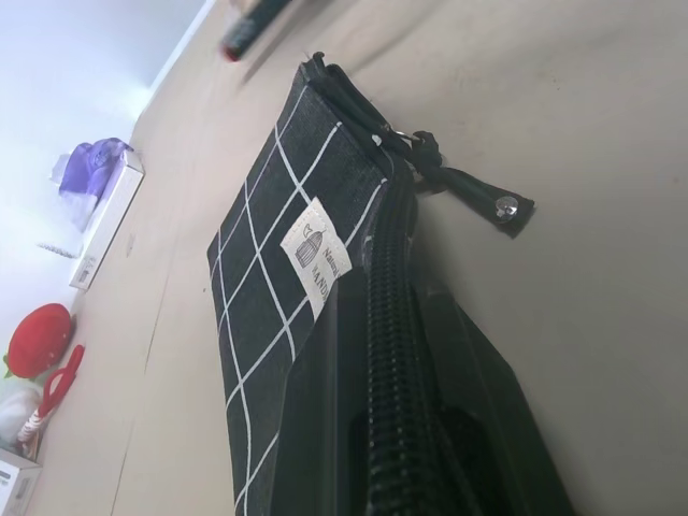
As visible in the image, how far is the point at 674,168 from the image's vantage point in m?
0.09

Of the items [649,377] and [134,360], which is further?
[134,360]

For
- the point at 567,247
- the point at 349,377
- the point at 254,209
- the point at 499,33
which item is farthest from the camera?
the point at 254,209

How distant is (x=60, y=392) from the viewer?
0.43 m

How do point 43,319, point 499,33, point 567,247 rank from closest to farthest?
point 567,247 → point 499,33 → point 43,319

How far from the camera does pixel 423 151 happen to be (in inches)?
5.29

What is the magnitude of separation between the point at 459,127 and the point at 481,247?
0.152 feet

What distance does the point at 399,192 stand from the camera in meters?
0.11

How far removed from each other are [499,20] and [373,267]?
0.11m

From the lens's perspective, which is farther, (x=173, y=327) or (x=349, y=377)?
(x=173, y=327)

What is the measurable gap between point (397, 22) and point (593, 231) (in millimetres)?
146

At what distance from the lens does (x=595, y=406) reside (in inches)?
3.23

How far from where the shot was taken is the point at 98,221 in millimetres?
544

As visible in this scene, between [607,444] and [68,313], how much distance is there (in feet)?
1.98

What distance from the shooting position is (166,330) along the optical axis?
0.28 metres

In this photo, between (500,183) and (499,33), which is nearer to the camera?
(500,183)

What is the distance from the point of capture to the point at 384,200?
0.11 meters

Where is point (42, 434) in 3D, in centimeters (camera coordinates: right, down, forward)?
(-31.8, 18.7, 44.3)

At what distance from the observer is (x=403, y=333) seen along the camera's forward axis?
0.219 feet

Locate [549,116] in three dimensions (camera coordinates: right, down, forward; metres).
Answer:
(0.056, -0.039, 0.113)

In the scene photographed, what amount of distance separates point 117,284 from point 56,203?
1.054ft

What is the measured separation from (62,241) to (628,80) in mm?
721

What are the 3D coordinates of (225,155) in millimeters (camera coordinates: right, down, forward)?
(-86, -77, 311)
